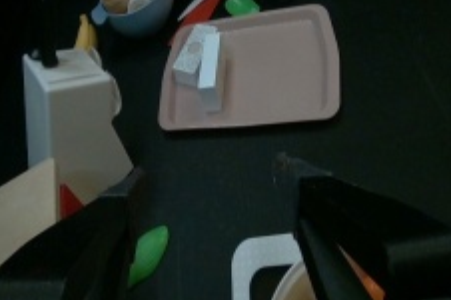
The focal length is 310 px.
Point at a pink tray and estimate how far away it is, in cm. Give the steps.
Position in the image: (282, 67)
Edge pixels: (242, 17), (251, 124)
Size in pixels = sqrt((251 - 242)^2 + (124 - 17)^2) = 107 px
Actual size ≈ 13.3 cm
Depth = focal length * actual size / size in pixels = 310 * 13.3 / 107 = 38.5 cm
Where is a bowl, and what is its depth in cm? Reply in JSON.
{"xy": [146, 21], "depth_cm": 43.7}
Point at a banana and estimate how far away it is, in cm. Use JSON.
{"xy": [86, 35], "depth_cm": 46.3}
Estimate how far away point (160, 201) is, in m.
0.336
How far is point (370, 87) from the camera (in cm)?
33.5
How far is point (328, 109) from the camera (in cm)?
32.6
